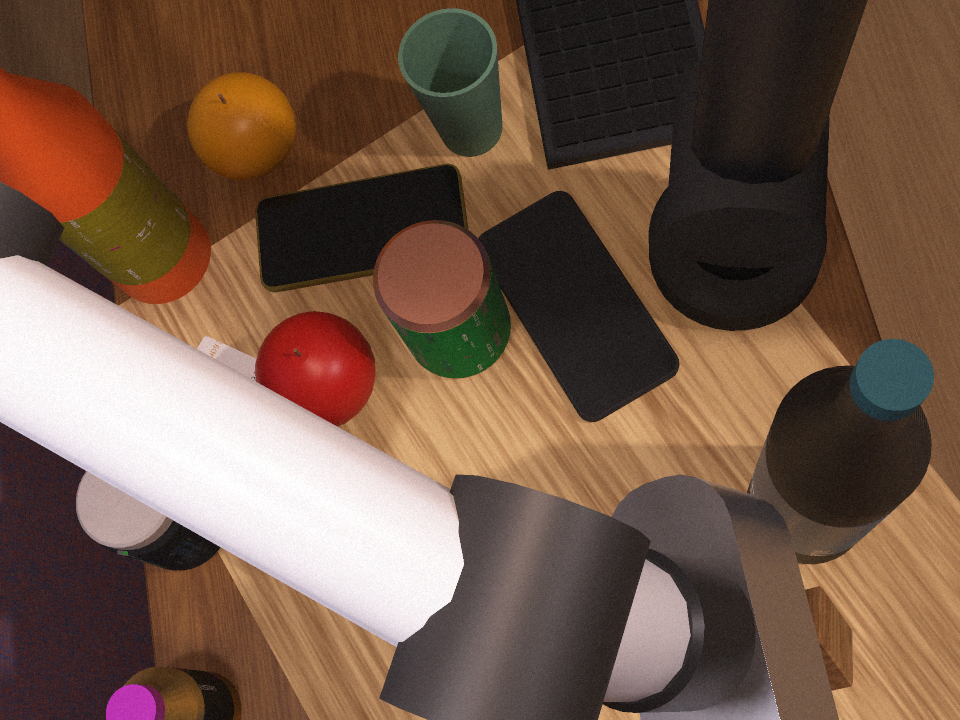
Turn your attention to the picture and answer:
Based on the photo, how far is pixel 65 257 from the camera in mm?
1351

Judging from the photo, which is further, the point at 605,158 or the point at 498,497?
the point at 605,158

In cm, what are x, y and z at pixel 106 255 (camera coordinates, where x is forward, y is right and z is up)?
(77.5, -24.6, 6.9)

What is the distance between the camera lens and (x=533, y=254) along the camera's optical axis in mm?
824

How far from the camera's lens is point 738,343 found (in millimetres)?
792

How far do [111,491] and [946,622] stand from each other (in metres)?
0.518

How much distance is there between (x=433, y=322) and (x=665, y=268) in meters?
0.170

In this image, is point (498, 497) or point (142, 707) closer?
point (498, 497)

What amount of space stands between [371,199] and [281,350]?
153mm

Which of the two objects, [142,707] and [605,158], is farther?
[605,158]

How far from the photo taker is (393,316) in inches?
28.25

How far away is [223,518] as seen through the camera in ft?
1.181

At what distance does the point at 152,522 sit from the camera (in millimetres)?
709

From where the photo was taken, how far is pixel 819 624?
0.538m

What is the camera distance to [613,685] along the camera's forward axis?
1.264ft

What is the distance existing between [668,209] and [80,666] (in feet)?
2.598

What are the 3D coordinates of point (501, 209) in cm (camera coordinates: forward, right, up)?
(84.6, 1.5, 10.8)
